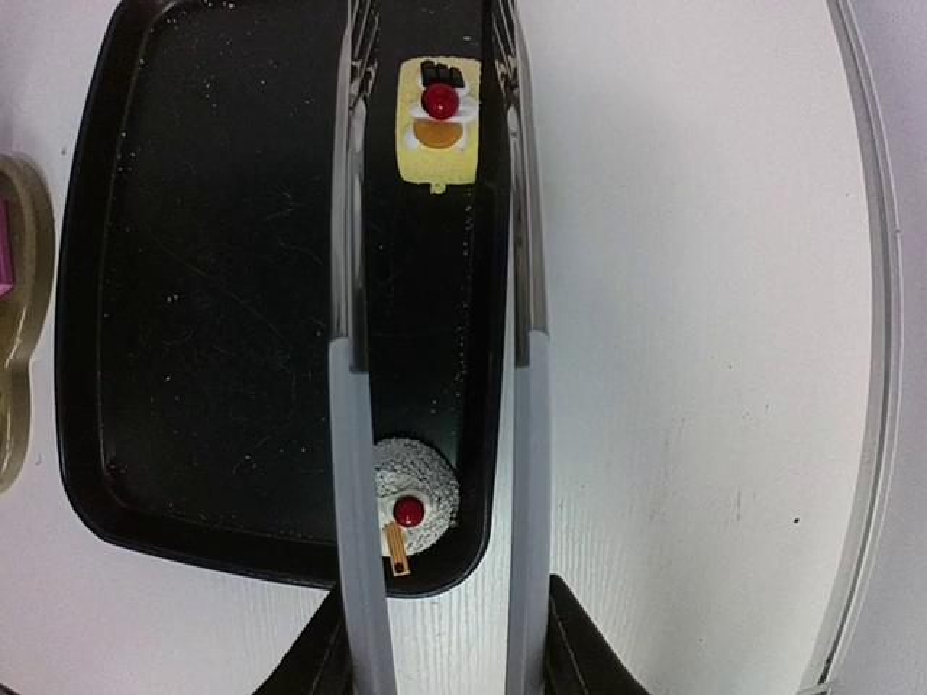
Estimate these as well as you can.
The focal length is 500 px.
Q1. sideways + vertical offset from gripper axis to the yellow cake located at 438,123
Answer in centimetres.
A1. Aligning the claw with the yellow cake located at 438,123 in the gripper frame takes 0.4 centimetres to the left and 8.6 centimetres up.

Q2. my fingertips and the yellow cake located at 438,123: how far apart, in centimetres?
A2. 16.2 centimetres away.

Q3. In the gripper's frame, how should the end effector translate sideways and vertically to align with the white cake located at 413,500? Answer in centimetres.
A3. In the tool frame, pointing the fingers straight at the white cake located at 413,500 calls for a shift of 1.5 centimetres to the left and 5.6 centimetres down.

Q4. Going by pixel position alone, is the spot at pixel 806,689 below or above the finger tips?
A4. In the photo, the spot at pixel 806,689 is below the finger tips.

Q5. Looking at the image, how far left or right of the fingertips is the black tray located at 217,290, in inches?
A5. Roughly 4.6 inches to the left for the black tray located at 217,290.

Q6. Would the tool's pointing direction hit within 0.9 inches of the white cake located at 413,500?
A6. No

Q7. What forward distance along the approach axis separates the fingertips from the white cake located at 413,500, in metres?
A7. 0.090 metres ahead.

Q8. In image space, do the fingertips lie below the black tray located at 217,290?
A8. Yes.

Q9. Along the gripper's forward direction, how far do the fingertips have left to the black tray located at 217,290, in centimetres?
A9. Something like 16.4 centimetres.

